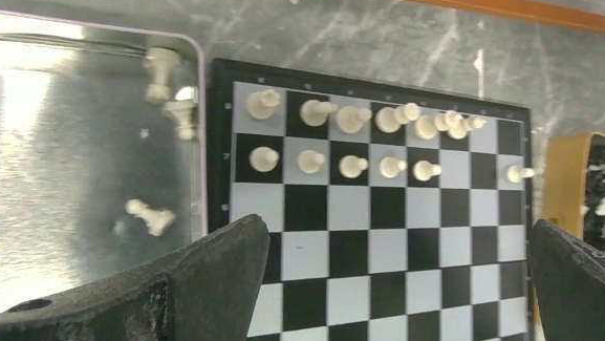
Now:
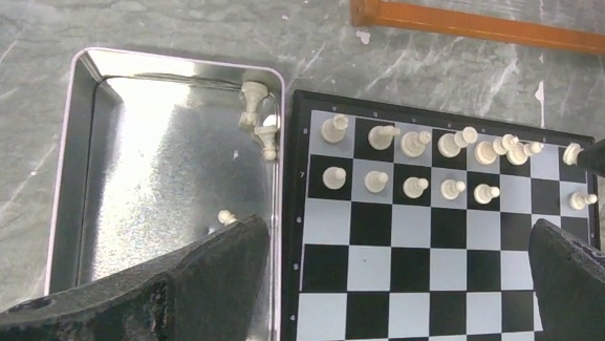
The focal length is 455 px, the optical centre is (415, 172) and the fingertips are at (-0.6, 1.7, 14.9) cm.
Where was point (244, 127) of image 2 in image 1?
[153, 101]
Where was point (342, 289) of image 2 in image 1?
[276, 279]
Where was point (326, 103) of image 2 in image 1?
[251, 74]
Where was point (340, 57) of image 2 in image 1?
[265, 18]
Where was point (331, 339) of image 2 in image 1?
[267, 333]
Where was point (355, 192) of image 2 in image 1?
[288, 174]
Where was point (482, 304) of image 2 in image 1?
[422, 283]
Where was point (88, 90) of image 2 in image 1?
out of view
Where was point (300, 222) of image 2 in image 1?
[226, 210]
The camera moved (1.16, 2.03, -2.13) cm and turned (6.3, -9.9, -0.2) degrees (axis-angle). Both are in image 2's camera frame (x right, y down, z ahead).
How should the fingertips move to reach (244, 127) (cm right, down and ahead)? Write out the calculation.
Same point in image 1: (153, 101)
Lens distortion: small
Corrected for the turn = (153, 101) rotated by (-6.3, 9.9, 0.2) degrees = (251, 154)
Disparity in y = 154 − 127 = 27 px
Pixels from centre = 154 − 172 = -18 px
Depth = (focal length × move down − pixels from centre × move ahead) / disparity = (455 × 2.03 − (-18) × (-2.13)) / 27 = (923.65 − 38.34) / 27 = 885.31 / 27 = 32.8 cm
Right of the camera = (x − centre x) × depth / focal length = (244 − 415) × 32.8 / 455 = -12.3 cm
Down from the camera = (y − centre y) × depth / focal length = (127 − 172) × 32.8 / 455 = -3.2 cm
Offset = (right, down, depth) − fingertips = (-12.3, -3.2, 32.8) − (-0.6, 1.7, 14.9) = (-11.7, -4.9, 17.9) cm
Between the fingers? no
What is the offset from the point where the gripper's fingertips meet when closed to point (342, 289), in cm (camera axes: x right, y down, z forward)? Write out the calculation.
Same point in image 1: (276, 279)
Lens distortion: small
Corrected for the turn = (276, 279) rotated by (-6.3, 9.9, 0.2) degrees = (355, 328)
Disparity in y = 328 − 289 = 39 px
Pixels from centre = 328 − 172 = 156 px
Depth = (focal length × move down − pixels from centre × move ahead) / disparity = (455 × 2.03 − 156 × (-2.13)) / 39 = (923.65 − (-332.28)) / 39 = 1255.93 / 39 = 32.2 cm
Right of the camera = (x − centre x) × depth / focal length = (342 − 415) × 32.2 / 455 = -5.2 cm
Down from the camera = (y − centre y) × depth / focal length = (289 − 172) × 32.2 / 455 = 8.3 cm
Offset = (right, down, depth) − fingertips = (-5.2, 8.3, 32.2) − (-0.6, 1.7, 14.9) = (-4.6, 6.6, 17.3) cm
Between the fingers? no
